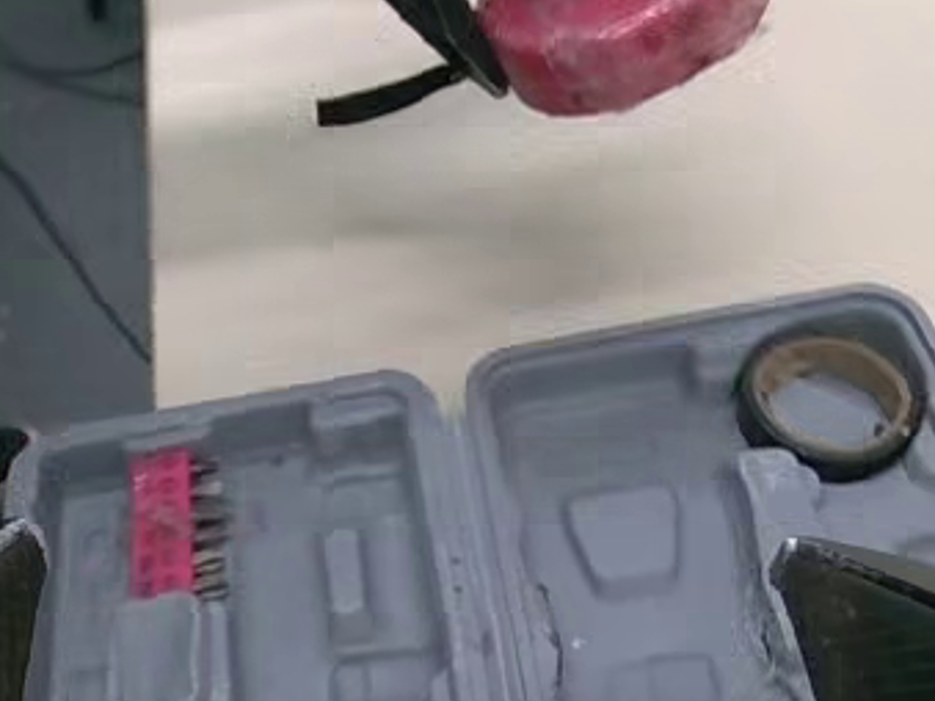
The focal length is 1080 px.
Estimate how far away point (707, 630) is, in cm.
25.4
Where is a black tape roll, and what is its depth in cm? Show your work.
Pixel: (859, 354)
Opposite edges: (751, 354), (915, 433)
Size in pixels = sqrt((915 - 751)^2 + (433 - 354)^2) = 182 px
True size: about 4.4 cm
Distance from the camera = focal length * true size / size in pixels = 1080 * 4.4 / 182 = 26.1 cm
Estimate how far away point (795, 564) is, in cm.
10.0
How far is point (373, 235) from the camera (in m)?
0.36
